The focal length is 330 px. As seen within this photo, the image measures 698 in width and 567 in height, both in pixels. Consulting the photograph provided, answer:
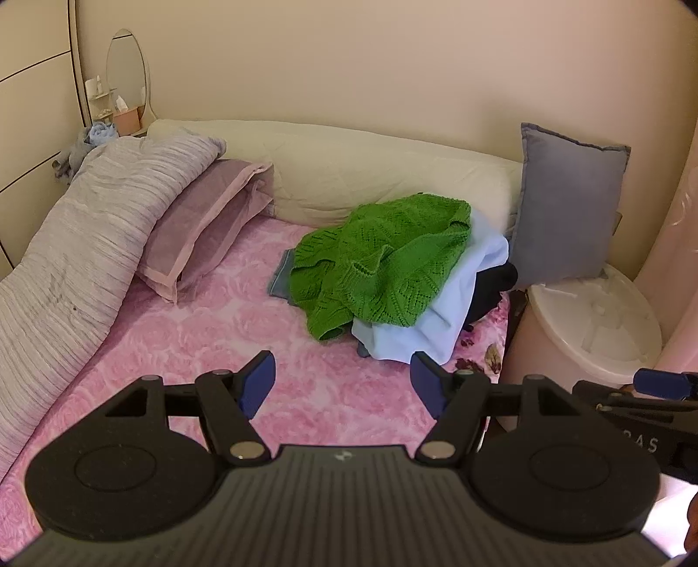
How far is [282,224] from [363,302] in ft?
1.605

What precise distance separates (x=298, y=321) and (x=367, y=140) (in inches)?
20.25

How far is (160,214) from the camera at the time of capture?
0.697 metres

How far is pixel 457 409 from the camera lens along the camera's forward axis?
7.7 centimetres

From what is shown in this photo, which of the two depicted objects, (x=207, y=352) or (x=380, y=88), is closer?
(x=207, y=352)

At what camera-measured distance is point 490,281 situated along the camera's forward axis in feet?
2.110

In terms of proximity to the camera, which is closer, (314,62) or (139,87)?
(314,62)

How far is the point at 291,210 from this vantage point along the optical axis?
0.958 metres

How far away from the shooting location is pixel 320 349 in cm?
65.5

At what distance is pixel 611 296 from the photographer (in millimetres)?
713

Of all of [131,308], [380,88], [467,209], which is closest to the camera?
[467,209]

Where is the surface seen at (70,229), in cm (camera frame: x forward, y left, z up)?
(72.3, 82.7, 14.9)

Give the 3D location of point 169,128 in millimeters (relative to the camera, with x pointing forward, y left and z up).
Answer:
(1036, 671, 584)

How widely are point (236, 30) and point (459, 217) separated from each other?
99.0cm

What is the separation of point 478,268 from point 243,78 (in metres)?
0.988

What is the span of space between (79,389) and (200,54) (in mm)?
1203

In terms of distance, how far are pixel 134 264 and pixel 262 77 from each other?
2.411 feet

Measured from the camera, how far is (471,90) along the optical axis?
28.61 inches

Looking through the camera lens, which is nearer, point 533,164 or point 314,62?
point 533,164

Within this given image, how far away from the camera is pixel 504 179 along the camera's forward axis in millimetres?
725

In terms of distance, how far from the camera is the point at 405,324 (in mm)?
560

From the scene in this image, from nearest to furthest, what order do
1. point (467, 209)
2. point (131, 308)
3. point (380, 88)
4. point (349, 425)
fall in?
1. point (349, 425)
2. point (467, 209)
3. point (131, 308)
4. point (380, 88)

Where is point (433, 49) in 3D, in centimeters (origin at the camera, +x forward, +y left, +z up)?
(69.8, -24.6, 61.9)
